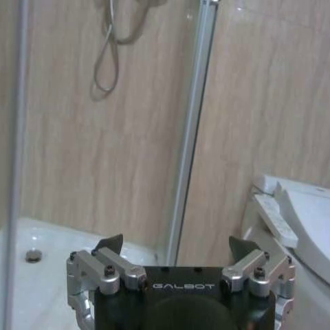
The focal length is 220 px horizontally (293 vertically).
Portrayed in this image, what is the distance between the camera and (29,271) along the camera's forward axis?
96.0 cm

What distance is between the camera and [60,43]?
3.768 ft

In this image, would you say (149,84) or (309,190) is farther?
(149,84)

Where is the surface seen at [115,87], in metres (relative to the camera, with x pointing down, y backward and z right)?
(-0.305, -1.179, -0.261)

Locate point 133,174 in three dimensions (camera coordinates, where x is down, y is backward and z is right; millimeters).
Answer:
(38, -1216, -170)

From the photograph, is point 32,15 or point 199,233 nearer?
point 32,15

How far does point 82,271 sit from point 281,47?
1.345 m

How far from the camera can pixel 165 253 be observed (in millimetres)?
873

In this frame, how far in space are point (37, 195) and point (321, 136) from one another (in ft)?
5.151

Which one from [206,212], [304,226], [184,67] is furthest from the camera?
[206,212]

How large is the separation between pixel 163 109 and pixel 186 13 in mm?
383

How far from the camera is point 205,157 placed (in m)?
1.229

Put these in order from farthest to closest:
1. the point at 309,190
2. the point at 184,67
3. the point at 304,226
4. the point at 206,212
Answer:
the point at 206,212 > the point at 184,67 > the point at 309,190 > the point at 304,226

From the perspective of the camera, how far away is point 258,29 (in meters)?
1.181

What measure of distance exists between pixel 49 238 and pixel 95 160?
14.98 inches

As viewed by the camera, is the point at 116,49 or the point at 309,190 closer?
the point at 309,190

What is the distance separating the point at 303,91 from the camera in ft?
4.002

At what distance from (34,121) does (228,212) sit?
1.103 metres

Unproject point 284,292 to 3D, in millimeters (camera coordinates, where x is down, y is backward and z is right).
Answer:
(64, -149, 80)

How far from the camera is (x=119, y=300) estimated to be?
0.133 m

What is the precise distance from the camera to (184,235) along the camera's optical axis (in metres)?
1.237

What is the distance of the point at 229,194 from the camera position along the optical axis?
124.9 cm

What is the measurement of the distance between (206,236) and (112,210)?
0.534 metres
